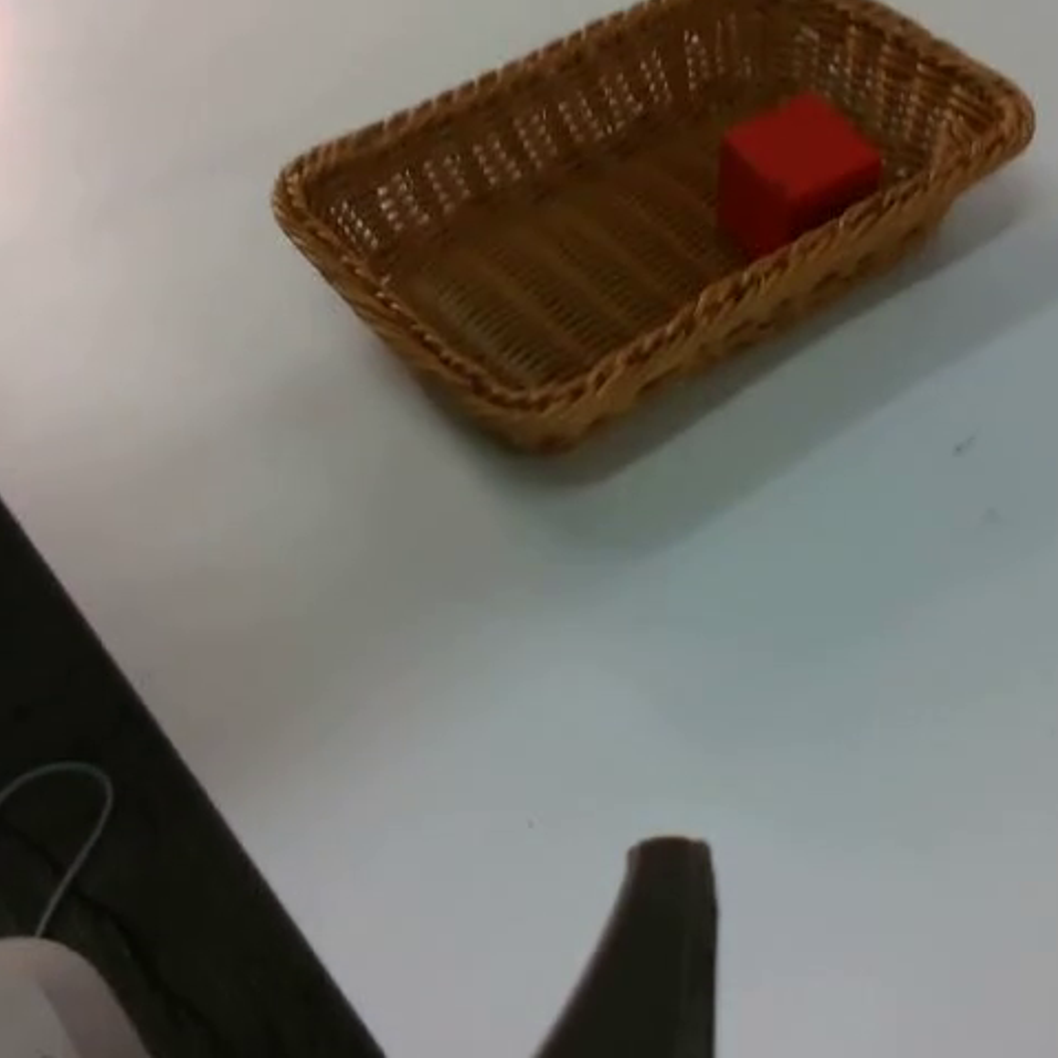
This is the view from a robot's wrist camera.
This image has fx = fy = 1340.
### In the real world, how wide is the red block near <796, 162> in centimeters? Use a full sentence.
The estimated width of the red block near <796, 162> is 6.7 centimetres.

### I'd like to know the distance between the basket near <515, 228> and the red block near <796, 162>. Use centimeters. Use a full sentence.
Measured in 3D, the distance from the basket near <515, 228> to the red block near <796, 162> is 13.6 centimetres.

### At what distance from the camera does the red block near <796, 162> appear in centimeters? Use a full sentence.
The red block near <796, 162> lies at roughly 55.5 centimetres from the camera.

